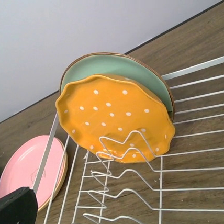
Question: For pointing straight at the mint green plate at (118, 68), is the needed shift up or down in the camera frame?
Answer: up

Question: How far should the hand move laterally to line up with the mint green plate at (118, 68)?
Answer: left 18 millimetres

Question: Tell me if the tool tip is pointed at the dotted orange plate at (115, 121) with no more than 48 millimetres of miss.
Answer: no

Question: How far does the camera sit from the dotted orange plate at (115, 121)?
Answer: 341 millimetres

